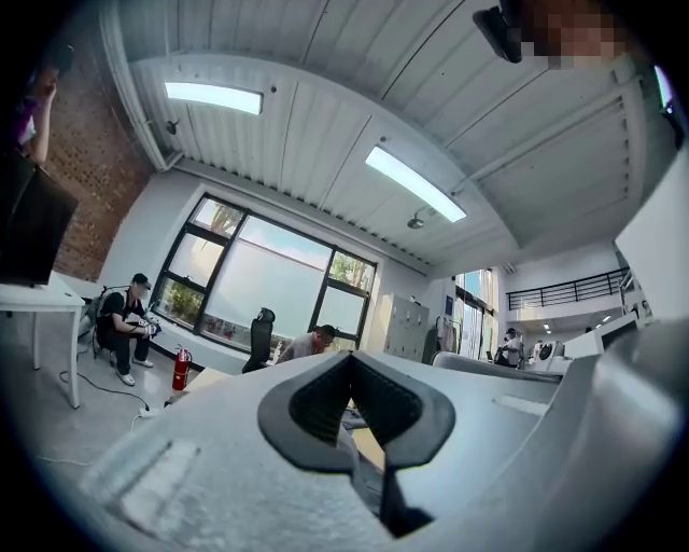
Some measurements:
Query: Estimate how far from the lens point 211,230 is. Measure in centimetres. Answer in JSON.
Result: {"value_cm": 215.6}
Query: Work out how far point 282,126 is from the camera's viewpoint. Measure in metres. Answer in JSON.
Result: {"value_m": 1.296}
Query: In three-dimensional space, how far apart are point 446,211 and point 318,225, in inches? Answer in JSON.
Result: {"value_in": 73.3}
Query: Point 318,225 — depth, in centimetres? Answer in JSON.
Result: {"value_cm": 256.9}
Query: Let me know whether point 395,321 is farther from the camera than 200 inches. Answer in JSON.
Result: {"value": false}
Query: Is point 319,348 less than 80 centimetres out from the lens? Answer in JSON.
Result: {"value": false}
